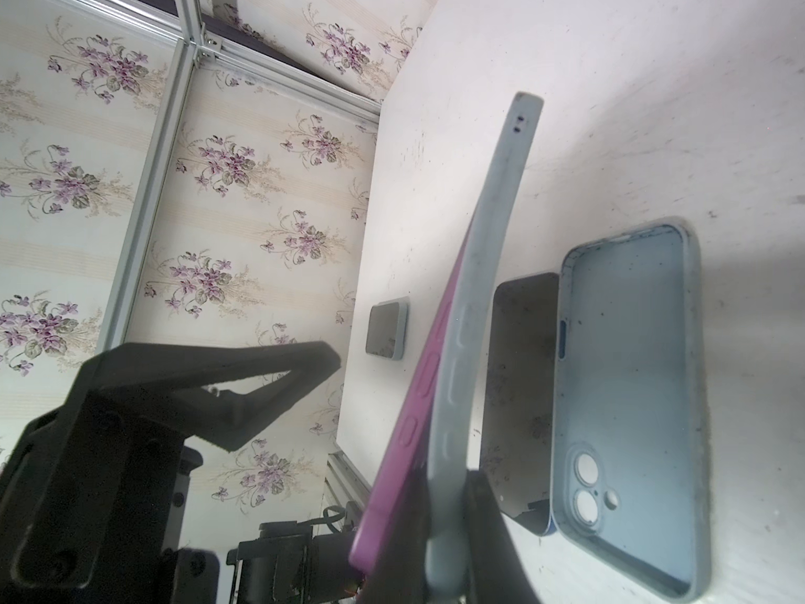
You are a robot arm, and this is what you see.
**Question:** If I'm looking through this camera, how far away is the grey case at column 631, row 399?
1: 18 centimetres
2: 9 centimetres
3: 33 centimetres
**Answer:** 1: 18 centimetres

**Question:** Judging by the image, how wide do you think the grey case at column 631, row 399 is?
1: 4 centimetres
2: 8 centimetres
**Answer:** 2: 8 centimetres

